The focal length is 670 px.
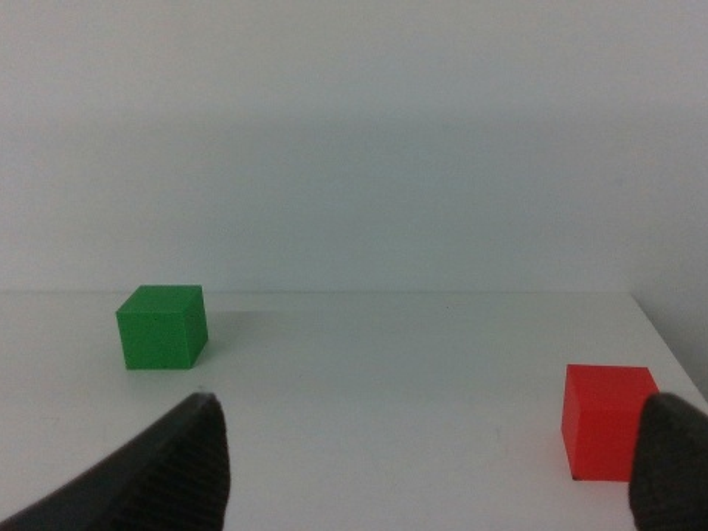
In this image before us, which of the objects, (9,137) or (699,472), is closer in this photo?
(699,472)

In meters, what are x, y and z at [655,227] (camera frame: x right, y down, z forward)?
(0.288, -0.036, 0.624)

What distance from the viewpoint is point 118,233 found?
65.6 cm

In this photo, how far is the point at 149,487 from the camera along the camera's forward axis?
0.086 m

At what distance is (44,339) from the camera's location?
56.5 centimetres

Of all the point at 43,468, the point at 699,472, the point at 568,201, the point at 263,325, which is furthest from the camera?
the point at 568,201

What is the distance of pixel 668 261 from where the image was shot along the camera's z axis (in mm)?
637

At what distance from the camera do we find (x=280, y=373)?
51.6 centimetres

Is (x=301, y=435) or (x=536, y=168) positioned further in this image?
(x=536, y=168)

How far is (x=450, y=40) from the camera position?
568 mm

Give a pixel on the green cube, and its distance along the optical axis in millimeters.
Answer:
[161, 325], 523 millimeters

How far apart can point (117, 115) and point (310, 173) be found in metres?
0.176

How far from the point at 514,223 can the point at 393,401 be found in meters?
0.241

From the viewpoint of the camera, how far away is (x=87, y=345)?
555 mm

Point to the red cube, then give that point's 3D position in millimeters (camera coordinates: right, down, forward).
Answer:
[606,422], at (145, 90, 377)

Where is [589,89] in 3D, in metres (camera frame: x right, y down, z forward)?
(0.207, -0.155, 0.576)

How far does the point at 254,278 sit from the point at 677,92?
16.80 inches

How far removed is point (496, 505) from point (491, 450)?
4.9 cm

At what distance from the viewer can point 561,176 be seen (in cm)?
60.9
